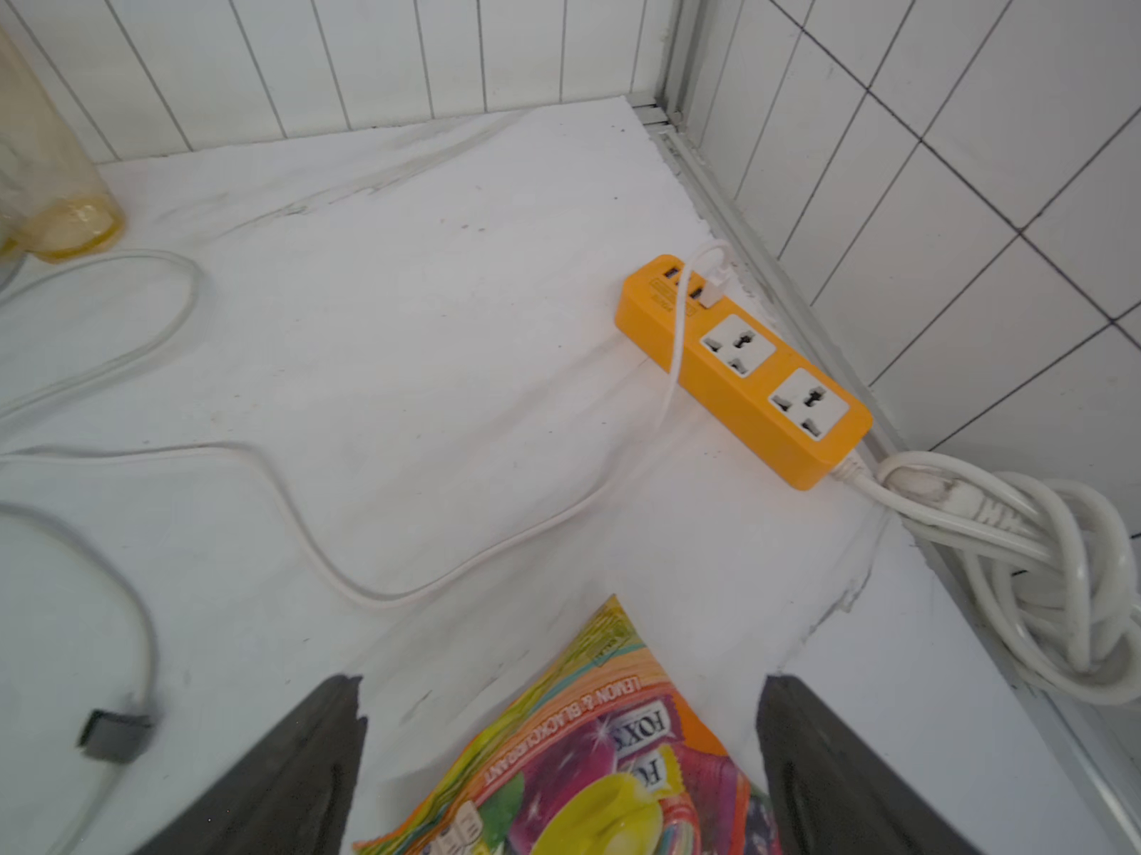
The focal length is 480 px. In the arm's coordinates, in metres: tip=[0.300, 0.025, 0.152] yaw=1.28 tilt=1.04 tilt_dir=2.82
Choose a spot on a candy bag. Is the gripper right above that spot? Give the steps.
Candy bag: pixel (609, 755)
Spot straight below the gripper: (552, 729)
Error right in the picture ≈ 0.021 m
Error up in the picture ≈ -0.008 m
Picture right, in the arm's axes = (cos(yaw), sin(yaw)) = (cos(1.28), sin(1.28)) = (0.287, 0.958)
Picture up, in the arm's axes = (-sin(yaw), cos(yaw)) = (-0.958, 0.287)
Move = error right × picture right + error up × picture up = 0.021 × (0.287, 0.958) + (-0.008) × (-0.958, 0.287) = (0.014, 0.018) m
New position = tip + move = (0.300, 0.025) + (0.014, 0.018) = (0.314, 0.043) m
Distance to move = √(0.014² + 0.018²) = 0.023 m
Lined up (within 0.02 m)? 0.023 ≥ 0.02, so no
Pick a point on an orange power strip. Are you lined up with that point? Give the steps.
Orange power strip: pixel (742, 370)
Spot straight below the gripper: (552, 729)
Error right in the picture ≈ 0.104 m
Error up in the picture ≈ 0.164 m
Picture right, in the arm's axes = (cos(yaw), sin(yaw)) = (cos(1.28), sin(1.28)) = (0.287, 0.958)
Picture up, in the arm's axes = (-sin(yaw), cos(yaw)) = (-0.958, 0.287)
Move = error right × picture right + error up × picture up = 0.104 × (0.287, 0.958) + 0.164 × (-0.958, 0.287) = (-0.127, 0.147) m
New position = tip + move = (0.300, 0.025) + (-0.127, 0.147) = (0.173, 0.172) m
Distance to move = √((-0.127)² + 0.147²) = 0.194 m
Lined up (within 0.02 m)? 0.194 ≥ 0.02, so no
